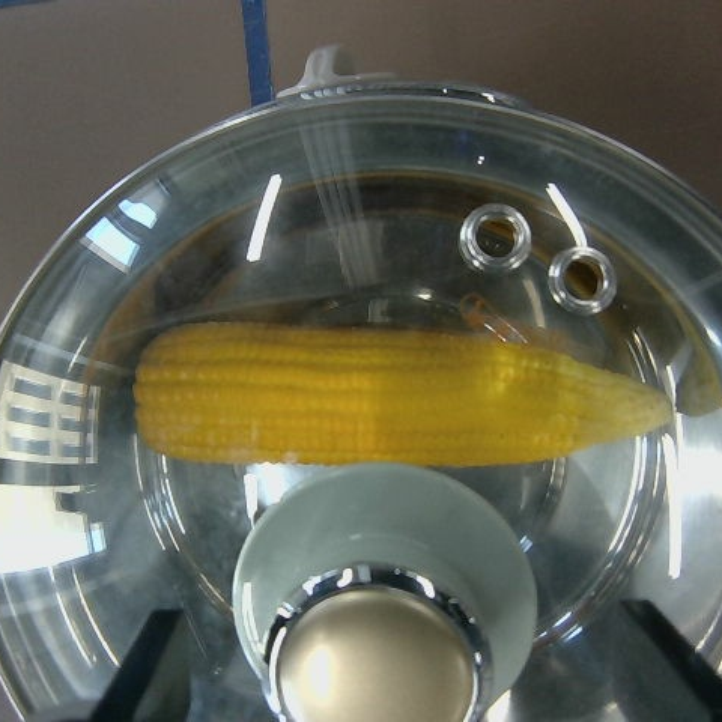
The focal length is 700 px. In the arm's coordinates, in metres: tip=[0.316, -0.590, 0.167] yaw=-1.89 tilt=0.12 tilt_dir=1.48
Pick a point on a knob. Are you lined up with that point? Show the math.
Knob: at (378, 662)
Where the gripper would land: (396, 617)
Gap right in the image ≈ -0.003 m
Gap up in the image ≈ 0.008 m, after correcting for the viewing angle (in raw pixels, the point is below the landing spot)
Image right, in the arm's axes = (cos(yaw), sin(yaw)) = (cos(-1.89), sin(-1.89)) = (-0.314, -0.949)
Image up, in the arm's axes = (-sin(yaw), cos(yaw)) = (0.949, -0.314)
Move = gap right × image right + gap up × image up = -0.003 × (-0.314, -0.949) + 0.008 × (0.949, -0.314) = (0.009, 0.000) m
New position = tip + move = (0.316, -0.590) + (0.009, 0.000) = (0.325, -0.590) m
Length of the move = √(0.009² + 0.000²) = 0.009 m
Lined up (within 0.02 m)? 0.009 < 0.02, so yes
